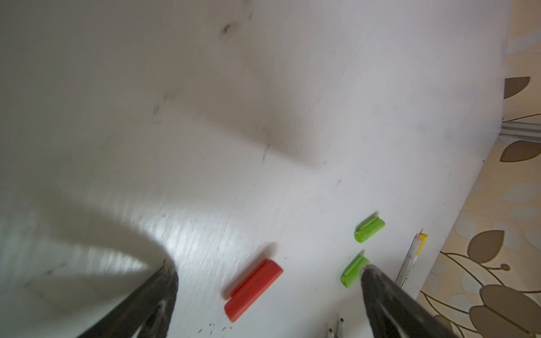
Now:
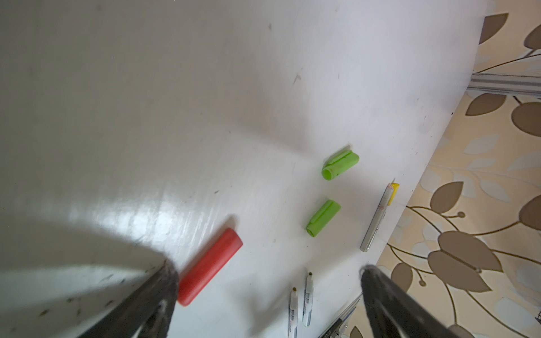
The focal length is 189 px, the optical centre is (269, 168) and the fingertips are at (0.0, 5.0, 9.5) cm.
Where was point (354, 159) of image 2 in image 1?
[381, 225]
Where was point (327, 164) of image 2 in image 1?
[358, 229]
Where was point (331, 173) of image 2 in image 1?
[362, 237]
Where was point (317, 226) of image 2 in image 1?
[350, 278]
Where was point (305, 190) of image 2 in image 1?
[339, 248]
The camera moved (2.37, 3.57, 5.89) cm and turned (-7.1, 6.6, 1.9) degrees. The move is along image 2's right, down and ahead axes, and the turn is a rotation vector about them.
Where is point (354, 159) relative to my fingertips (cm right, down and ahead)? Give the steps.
In image 1: (381, 225)
Lens distortion: small, but non-square pixels can throw off triangulation
Estimated depth: about 16.8 cm
Right of the camera = (x - centre x) * depth / focal length = (354 - 269) * 16.8 / 189 = 7.6 cm
Down from the camera = (y - centre y) * depth / focal length = (159 - 168) * 16.8 / 189 = -0.8 cm
Offset = (right, down, depth) - fingertips = (7.6, -0.8, 16.8) - (0.0, 5.0, 9.5) = (7.6, -5.8, 7.3) cm
Between the fingers? no
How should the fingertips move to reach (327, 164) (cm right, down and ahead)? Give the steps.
In image 1: (358, 229)
Lens distortion: small, but non-square pixels can throw off triangulation
Estimated depth: about 15.9 cm
Right of the camera = (x - centre x) * depth / focal length = (327 - 269) * 15.9 / 189 = 4.9 cm
Down from the camera = (y - centre y) * depth / focal length = (164 - 168) * 15.9 / 189 = -0.3 cm
Offset = (right, down, depth) - fingertips = (4.9, -0.3, 15.9) - (0.0, 5.0, 9.5) = (4.9, -5.3, 6.4) cm
Between the fingers? no
